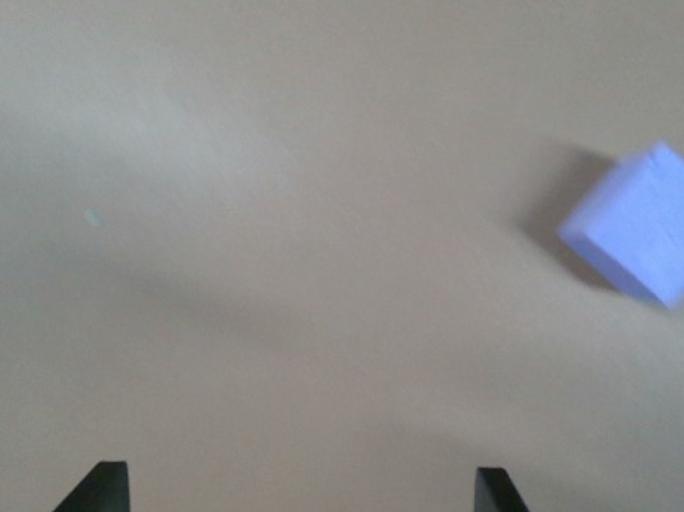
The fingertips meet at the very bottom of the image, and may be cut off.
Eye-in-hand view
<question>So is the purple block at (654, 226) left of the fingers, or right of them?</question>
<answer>right</answer>
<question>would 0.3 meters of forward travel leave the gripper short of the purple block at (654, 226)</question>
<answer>No</answer>
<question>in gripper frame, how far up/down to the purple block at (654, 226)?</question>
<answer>0.075 meters up</answer>
